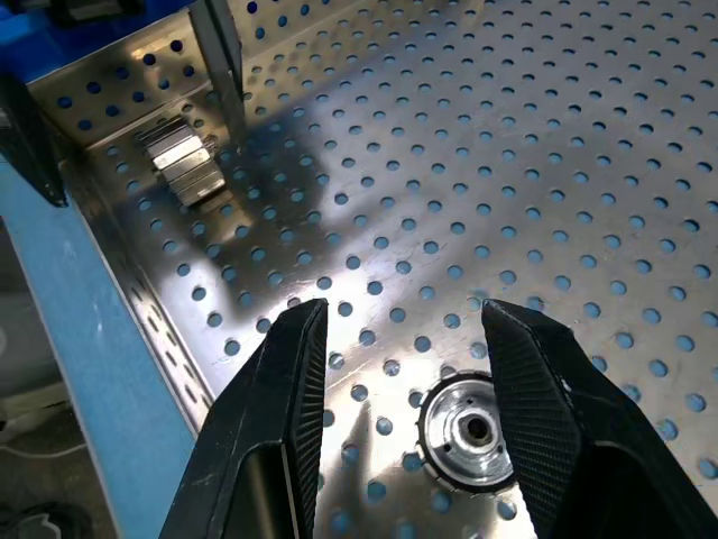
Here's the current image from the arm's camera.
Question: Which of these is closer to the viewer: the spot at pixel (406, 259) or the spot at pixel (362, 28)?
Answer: the spot at pixel (406, 259)

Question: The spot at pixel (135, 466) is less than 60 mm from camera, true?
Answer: no

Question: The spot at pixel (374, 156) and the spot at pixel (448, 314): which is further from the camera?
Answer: the spot at pixel (374, 156)

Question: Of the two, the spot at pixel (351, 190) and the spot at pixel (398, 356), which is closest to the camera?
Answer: the spot at pixel (398, 356)

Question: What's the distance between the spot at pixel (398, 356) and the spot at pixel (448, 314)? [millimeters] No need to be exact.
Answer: 25 mm

